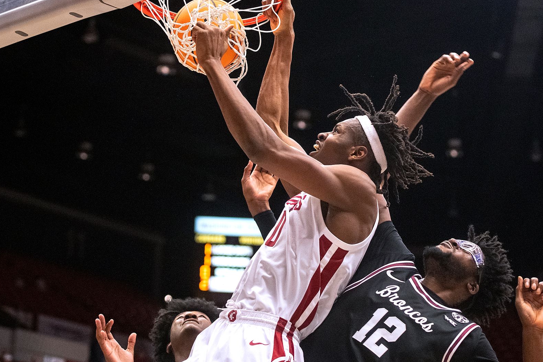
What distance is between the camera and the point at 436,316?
2493 mm

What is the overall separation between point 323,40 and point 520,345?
706 cm

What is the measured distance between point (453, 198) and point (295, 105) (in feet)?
12.3

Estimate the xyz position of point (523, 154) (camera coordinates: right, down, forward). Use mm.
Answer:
(3752, -394, 11398)

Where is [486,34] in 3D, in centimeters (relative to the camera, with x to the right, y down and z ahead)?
(249, -170, 890)

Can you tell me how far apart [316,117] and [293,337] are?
8768mm

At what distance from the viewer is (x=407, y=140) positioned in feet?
9.03

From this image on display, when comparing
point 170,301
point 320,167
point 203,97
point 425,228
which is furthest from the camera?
point 425,228

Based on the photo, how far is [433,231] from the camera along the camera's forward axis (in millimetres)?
13829

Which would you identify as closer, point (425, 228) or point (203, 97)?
point (203, 97)

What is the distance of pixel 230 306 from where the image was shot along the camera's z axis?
2396 millimetres

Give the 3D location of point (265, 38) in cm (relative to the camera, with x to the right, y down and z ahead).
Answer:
(-6, -146, 780)

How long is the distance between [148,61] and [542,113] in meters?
5.56

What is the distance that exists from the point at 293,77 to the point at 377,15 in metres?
1.72

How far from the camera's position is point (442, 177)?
12.4 meters

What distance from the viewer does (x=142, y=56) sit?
35.5ft

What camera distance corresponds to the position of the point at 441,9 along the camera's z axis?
28.1ft

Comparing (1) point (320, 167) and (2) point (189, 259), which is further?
(2) point (189, 259)

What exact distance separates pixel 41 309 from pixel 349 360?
12773 millimetres

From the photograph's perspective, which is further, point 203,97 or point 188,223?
point 188,223

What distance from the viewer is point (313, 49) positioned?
924 cm

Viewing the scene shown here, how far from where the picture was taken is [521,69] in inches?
372

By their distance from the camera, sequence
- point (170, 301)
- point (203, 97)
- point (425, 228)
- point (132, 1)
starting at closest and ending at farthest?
1. point (132, 1)
2. point (170, 301)
3. point (203, 97)
4. point (425, 228)
